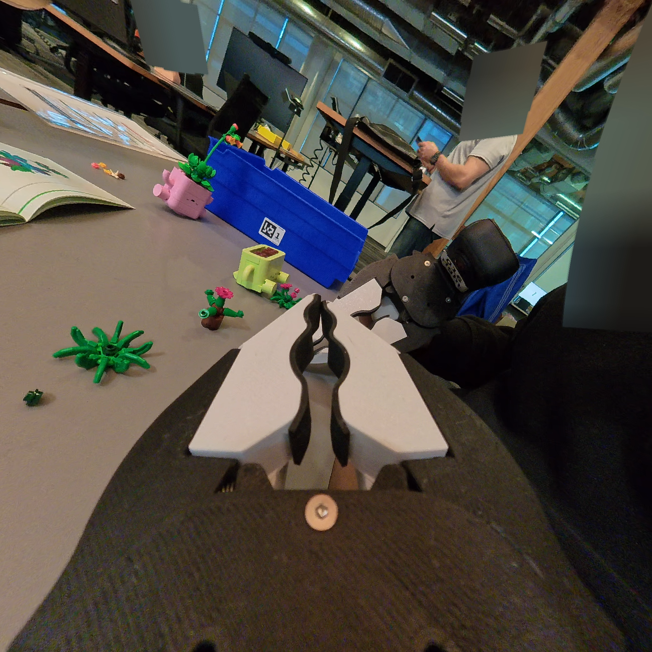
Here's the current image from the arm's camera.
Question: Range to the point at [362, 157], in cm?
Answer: approximately 158.8 centimetres

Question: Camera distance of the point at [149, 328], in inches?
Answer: approximately 8.1 inches

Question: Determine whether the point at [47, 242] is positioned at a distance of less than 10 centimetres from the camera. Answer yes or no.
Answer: no

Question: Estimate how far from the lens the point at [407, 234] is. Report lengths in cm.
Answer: approximately 194.7 centimetres

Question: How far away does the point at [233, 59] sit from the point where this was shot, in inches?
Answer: approximately 186.6 inches

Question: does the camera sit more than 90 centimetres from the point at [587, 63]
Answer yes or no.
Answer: yes

